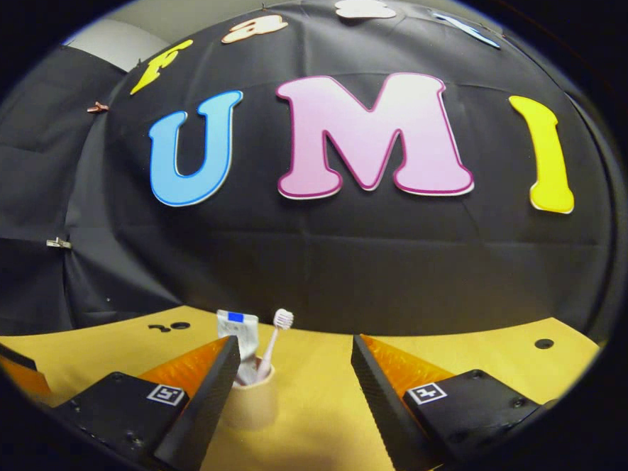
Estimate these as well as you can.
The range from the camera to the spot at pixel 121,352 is 0.26 meters.
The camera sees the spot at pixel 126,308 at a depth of 0.56 meters.
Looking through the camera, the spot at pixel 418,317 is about 0.40 meters away.
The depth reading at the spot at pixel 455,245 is 0.36 meters.
